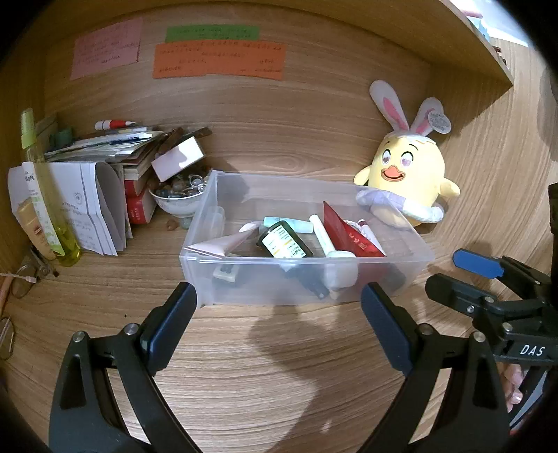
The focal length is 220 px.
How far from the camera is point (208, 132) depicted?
0.301 meters

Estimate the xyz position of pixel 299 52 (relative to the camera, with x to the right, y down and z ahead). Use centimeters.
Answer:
(3.5, -28.2, 26.2)

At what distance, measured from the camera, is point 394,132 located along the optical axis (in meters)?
0.332

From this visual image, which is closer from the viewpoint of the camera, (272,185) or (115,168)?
(115,168)

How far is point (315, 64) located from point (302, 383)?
431 millimetres

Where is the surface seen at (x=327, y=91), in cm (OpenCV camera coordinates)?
(8.5, -23.3, 31.4)

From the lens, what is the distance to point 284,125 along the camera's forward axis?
1.118 ft

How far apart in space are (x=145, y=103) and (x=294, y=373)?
1.357 ft

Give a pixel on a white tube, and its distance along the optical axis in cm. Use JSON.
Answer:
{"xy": [324, 237], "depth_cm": 29.2}

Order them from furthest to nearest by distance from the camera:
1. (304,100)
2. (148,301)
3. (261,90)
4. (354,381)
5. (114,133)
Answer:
(304,100)
(261,90)
(114,133)
(148,301)
(354,381)

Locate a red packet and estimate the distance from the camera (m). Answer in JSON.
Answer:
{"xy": [349, 237], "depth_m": 0.244}

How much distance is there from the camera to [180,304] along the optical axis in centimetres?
8.0

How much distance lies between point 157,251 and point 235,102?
254mm

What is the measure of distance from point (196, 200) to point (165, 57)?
24.3 cm

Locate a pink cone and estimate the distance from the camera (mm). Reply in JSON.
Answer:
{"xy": [223, 246], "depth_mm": 165}

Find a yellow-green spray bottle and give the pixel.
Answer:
[45,195]

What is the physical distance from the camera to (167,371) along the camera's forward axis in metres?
0.137

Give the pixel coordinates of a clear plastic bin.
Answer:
(307,284)

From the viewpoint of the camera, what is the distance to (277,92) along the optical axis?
0.991 ft

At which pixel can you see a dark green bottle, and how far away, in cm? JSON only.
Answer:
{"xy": [284, 242], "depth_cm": 22.3}

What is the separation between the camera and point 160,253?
249 mm

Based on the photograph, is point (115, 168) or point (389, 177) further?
point (389, 177)

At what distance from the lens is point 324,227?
0.310 m
